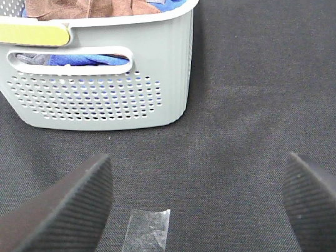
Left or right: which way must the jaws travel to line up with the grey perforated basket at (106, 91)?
Left
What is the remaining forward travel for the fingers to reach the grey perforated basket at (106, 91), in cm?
~23.2cm
